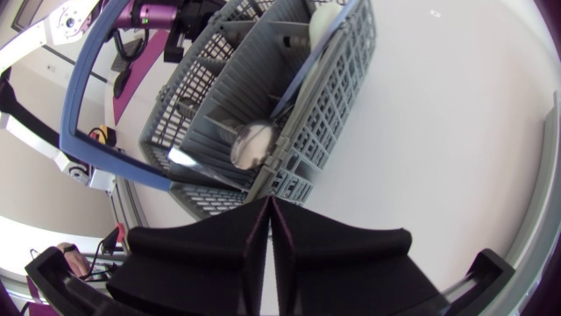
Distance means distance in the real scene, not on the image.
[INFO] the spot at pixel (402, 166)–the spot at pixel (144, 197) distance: 43.5cm
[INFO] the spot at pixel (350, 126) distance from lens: 21.0cm
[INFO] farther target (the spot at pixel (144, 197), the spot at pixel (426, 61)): the spot at pixel (144, 197)
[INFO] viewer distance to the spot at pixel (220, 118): 17.4cm
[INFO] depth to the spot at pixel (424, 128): 17.2cm
